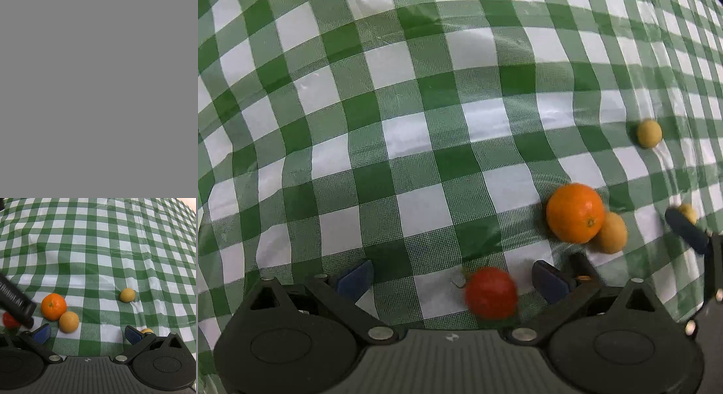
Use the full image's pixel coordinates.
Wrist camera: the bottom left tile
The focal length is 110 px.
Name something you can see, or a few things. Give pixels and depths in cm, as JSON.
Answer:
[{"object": "large dimpled orange", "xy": [53, 306], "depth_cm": 14.4}, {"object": "smooth yellow-orange fruit", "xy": [69, 322], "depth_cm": 13.9}]

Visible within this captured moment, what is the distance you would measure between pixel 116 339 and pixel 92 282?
12.5 cm

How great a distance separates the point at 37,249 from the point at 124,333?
26.3 centimetres

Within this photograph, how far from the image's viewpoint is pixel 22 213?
223 millimetres

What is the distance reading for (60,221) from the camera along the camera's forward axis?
252 mm

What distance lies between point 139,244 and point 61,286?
0.777 feet

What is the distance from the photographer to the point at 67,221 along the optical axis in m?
0.255

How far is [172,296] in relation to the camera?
8.46 inches

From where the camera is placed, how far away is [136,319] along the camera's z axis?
180 millimetres

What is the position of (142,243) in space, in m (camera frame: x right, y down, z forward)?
(0.130, -0.148, 0.279)

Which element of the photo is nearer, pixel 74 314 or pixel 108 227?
pixel 74 314

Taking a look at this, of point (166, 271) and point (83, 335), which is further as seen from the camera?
point (166, 271)

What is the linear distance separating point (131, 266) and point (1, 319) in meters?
0.293

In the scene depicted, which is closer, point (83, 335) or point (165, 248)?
point (83, 335)

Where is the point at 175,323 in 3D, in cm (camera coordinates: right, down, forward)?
(15.1, 5.2, 17.7)

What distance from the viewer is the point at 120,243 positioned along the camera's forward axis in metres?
0.272

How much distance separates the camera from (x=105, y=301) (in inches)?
7.96

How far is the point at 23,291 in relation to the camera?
7.61 inches
